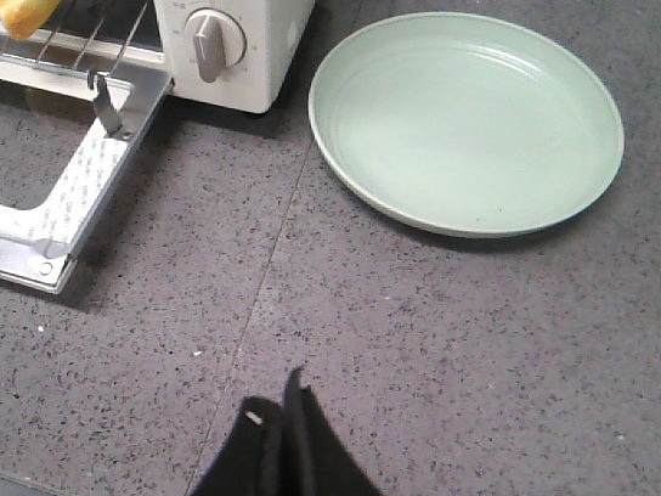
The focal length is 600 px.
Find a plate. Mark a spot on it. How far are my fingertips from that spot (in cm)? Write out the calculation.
Where the fingertips would meet: pixel (283, 441), depth ≈ 11.7 cm
Plate: pixel (467, 122), depth ≈ 41.2 cm
Ahead = object depth - fingertip depth = 41.2 - 11.7 = 29.5 cm
Right of the fingertips ≈ 13.3 cm
Down from the fingertips ≈ -13.8 cm
Total distance = sqrt(ahead^2 + right^2 + down^2) = sqrt(29.5^2 + 13.3^2 + (-13.8)^2) = 35.2 cm
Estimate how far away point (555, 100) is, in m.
0.413
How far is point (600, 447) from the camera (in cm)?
30.0
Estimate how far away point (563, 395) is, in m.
0.315
